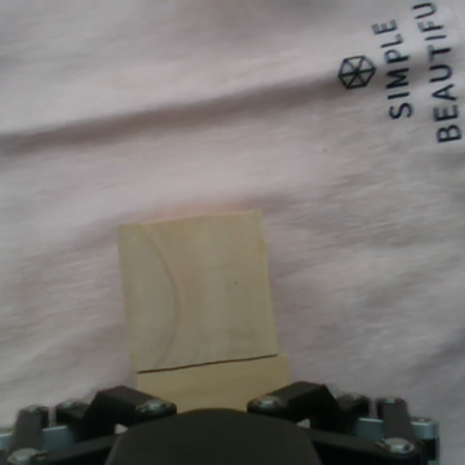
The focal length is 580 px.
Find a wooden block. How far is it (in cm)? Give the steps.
Pixel: (194, 258)
Edge pixels: (124, 299), (268, 282)
Span in the image = sqrt((268 - 124)^2 + (299 - 282)^2) = 145 px
Real span: about 5.8 cm
Depth = focal length * real span / span in the image = 580 * 5.8 / 145 = 23.2 cm
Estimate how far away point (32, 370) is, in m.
0.288
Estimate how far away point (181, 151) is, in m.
0.295
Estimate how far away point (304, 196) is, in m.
0.296
